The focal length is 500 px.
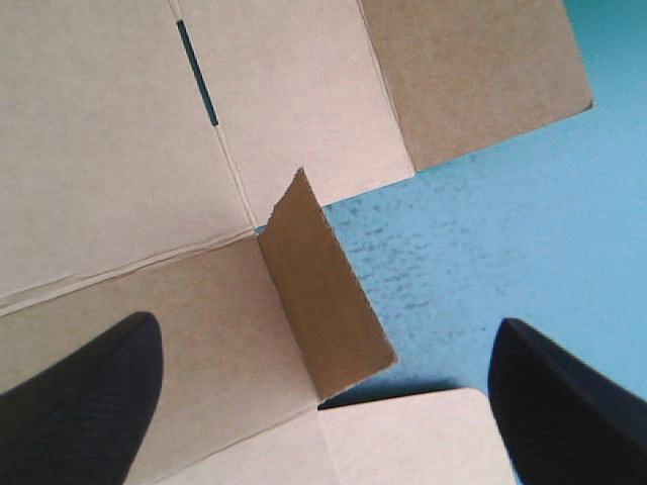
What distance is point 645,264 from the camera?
34.9 centimetres

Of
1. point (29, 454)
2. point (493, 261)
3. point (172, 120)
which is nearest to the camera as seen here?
point (29, 454)

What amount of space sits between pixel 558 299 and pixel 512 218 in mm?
62

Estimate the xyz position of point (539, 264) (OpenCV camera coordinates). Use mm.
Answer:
(140, 29, 324)

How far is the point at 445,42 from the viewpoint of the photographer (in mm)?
305

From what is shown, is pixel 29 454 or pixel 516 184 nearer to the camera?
pixel 29 454

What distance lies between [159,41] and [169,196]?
0.082 metres

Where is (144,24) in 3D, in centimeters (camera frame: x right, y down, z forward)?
(-9.3, -10.2, 26.3)

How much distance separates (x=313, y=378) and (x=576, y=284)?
18.7cm

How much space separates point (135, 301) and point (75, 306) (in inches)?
1.08

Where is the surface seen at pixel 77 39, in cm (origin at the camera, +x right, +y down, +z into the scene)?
(-12.3, -9.0, 25.3)

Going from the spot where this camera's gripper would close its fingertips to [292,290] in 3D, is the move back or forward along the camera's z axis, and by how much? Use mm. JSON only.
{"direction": "forward", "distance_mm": 128}

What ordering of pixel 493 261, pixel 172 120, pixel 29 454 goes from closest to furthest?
pixel 29 454
pixel 172 120
pixel 493 261

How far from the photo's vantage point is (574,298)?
0.330 m

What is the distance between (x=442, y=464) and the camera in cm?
29.5

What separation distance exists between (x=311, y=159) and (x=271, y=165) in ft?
0.080

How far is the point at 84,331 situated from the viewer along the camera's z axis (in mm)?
245

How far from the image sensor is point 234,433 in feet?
0.861

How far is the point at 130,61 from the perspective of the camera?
10.22 inches

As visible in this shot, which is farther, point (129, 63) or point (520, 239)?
point (520, 239)

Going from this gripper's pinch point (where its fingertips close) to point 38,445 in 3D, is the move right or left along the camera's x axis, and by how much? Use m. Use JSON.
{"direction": "left", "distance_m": 0.042}

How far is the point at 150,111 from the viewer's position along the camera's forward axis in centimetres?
25.6

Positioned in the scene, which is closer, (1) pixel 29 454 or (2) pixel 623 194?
(1) pixel 29 454

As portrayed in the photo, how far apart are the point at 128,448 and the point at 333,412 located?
7.48 inches

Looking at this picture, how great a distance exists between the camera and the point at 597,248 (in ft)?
1.109

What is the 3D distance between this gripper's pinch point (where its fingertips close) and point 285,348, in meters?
0.156

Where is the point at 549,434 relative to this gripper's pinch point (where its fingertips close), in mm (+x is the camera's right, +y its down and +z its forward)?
(41, 8, -28)
